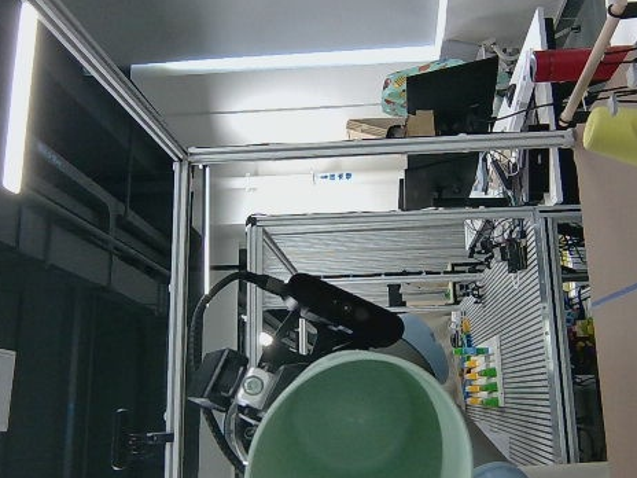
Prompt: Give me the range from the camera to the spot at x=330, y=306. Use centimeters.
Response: 41.8

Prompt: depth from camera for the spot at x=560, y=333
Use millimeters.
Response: 1885

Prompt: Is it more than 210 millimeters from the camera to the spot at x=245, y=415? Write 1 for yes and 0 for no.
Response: 1

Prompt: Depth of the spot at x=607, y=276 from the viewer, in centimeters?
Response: 125.3

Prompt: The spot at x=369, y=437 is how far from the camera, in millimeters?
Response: 329

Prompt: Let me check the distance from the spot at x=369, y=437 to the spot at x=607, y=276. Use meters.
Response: 1.078

